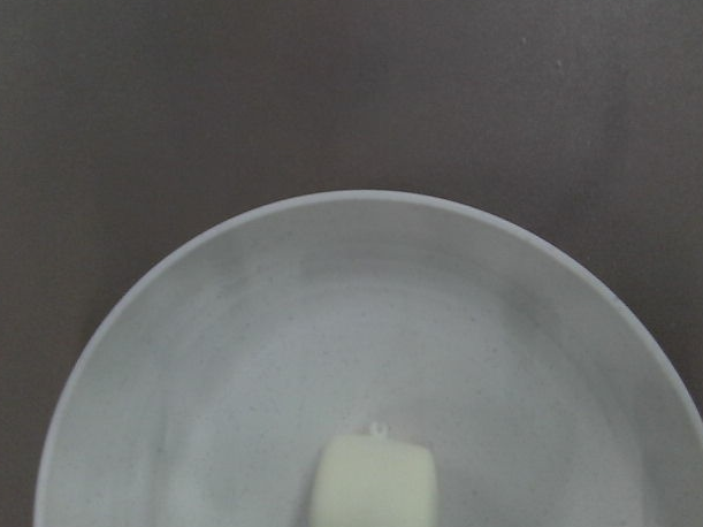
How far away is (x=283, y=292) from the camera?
0.597ft

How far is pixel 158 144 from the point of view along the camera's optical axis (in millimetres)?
201

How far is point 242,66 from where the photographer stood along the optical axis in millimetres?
200

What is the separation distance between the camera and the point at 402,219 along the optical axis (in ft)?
0.537

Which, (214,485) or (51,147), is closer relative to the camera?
(214,485)

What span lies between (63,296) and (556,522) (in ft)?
0.617

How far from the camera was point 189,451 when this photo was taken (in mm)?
182

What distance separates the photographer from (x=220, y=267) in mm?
173

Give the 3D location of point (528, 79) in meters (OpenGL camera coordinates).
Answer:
(0.062, 0.064, -0.186)

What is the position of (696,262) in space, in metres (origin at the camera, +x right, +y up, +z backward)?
(0.112, 0.000, -0.172)

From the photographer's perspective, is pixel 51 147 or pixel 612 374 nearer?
pixel 612 374

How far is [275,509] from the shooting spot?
0.177 meters

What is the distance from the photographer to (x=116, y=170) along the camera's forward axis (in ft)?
0.662

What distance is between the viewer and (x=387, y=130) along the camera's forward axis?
19.0cm

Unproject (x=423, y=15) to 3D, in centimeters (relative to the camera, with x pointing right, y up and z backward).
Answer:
(2.6, 9.0, -19.3)

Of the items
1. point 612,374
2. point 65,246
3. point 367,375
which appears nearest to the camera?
point 612,374

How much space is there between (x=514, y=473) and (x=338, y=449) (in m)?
0.057

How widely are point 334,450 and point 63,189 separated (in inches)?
5.54

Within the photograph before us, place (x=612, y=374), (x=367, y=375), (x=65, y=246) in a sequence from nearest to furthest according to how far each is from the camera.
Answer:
1. (x=612, y=374)
2. (x=367, y=375)
3. (x=65, y=246)

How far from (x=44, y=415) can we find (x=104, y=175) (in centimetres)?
9.2

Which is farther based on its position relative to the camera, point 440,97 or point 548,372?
point 440,97

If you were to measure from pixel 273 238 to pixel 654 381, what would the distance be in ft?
0.390

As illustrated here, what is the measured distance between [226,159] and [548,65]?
0.392ft
